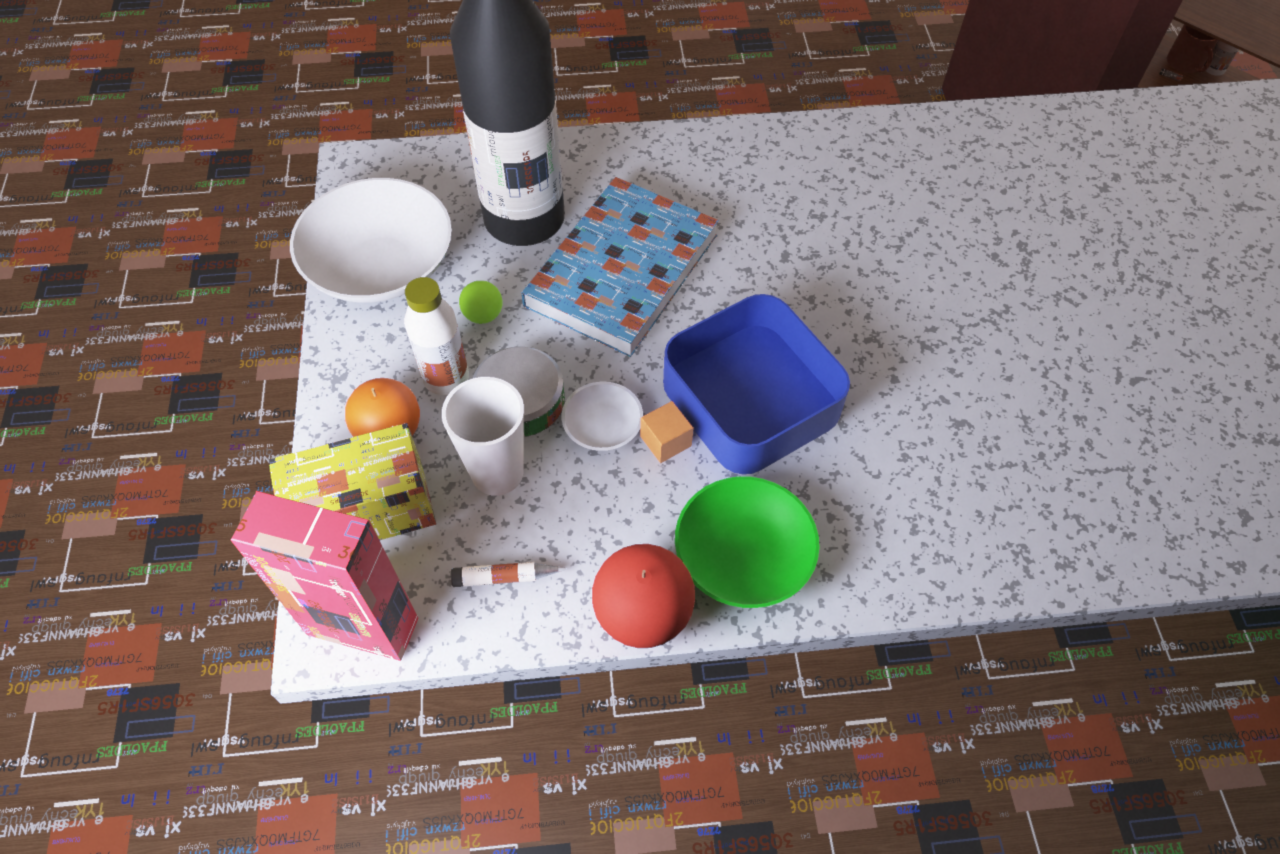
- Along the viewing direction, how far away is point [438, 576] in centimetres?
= 87.5
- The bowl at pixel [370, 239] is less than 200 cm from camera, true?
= Yes
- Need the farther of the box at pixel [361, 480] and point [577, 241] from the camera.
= point [577, 241]
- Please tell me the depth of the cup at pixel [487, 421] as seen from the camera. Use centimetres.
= 89.9
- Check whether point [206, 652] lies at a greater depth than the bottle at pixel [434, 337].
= Yes
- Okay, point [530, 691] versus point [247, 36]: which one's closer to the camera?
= point [530, 691]
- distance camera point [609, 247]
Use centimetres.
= 104.1
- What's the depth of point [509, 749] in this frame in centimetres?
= 156.9
